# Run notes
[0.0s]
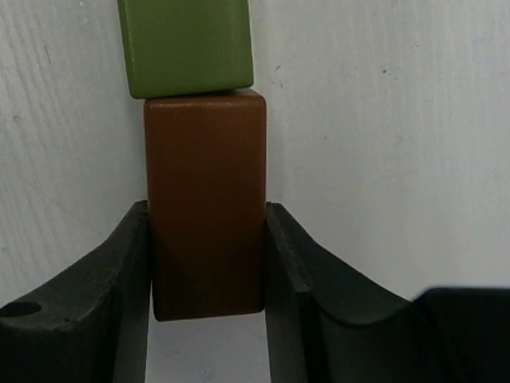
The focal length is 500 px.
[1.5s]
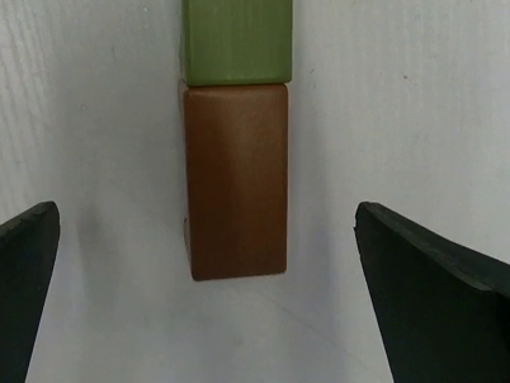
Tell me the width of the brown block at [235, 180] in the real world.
about 2.9 centimeters
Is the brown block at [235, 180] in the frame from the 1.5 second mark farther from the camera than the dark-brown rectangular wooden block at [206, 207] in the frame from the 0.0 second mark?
yes
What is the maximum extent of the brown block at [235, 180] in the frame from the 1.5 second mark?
about 5.7 centimeters
